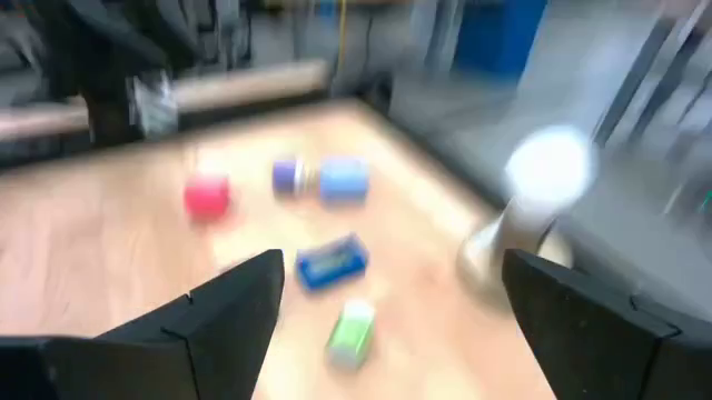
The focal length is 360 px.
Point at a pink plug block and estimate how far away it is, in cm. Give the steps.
Pixel: (206, 196)
Edges: (184, 198), (229, 198)
Size in pixels = 229 - 184 = 45 px
Physical size ~ 4.6 cm
Depth = focal length * physical size / size in pixels = 360 * 4.6 / 45 = 36.8 cm
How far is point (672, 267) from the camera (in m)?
1.60
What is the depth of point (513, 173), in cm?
26.9
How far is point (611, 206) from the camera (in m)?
1.91
